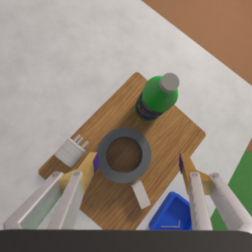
Centering the claw on the tray at (172, 214) means moving it 2.4 inches right and 10.4 inches down.
Centering the claw on the hex key at (173, 226) means moving it 2.4 inches right and 11.2 inches down.
Centering the claw on the bottle at (157, 96) means moving it 0.9 inches right and 0.6 inches up.
In the gripper's forward direction, the gap from the tips to the plug at (71, 151) measures 8.0 inches.
Measured from the fingertips, the block at (140, 194) is 11.0 inches away.
